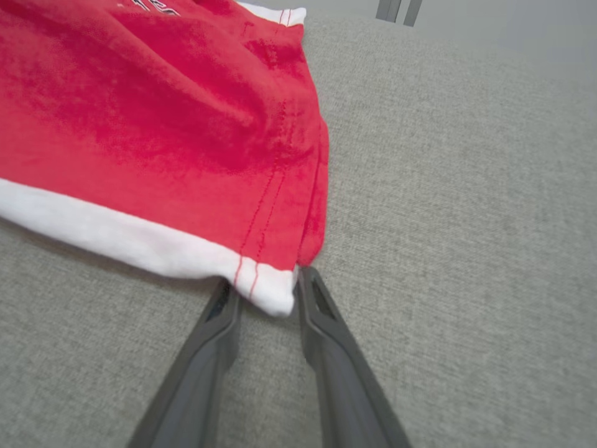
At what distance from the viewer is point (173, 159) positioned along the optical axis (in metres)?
0.120

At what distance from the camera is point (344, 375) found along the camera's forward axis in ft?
0.206

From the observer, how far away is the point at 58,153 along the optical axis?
11.4 centimetres

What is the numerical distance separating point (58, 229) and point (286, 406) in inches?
3.76

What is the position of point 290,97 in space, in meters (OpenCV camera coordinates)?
(-0.004, -0.056, 0.140)

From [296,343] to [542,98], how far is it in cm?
22.0

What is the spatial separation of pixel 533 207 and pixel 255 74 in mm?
128

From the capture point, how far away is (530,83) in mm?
218

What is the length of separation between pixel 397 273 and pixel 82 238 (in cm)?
10.8

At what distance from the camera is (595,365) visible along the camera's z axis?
3.80 inches

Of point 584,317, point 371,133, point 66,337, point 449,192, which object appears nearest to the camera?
point 66,337

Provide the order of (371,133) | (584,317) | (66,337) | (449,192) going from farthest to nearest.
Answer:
(371,133)
(449,192)
(584,317)
(66,337)

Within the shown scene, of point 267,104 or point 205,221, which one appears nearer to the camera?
point 205,221

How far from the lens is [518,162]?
0.506 feet

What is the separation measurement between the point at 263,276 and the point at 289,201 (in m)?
0.034

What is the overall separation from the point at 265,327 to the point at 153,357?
34mm

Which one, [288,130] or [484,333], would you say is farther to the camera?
[288,130]

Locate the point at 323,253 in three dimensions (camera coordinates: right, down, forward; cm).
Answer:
(0.8, 1.0, 10.8)

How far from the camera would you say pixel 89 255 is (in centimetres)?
9.9

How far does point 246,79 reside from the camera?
0.420ft

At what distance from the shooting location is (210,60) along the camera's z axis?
5.04 inches

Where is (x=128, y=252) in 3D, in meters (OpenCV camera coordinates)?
(-0.056, 0.009, 0.096)
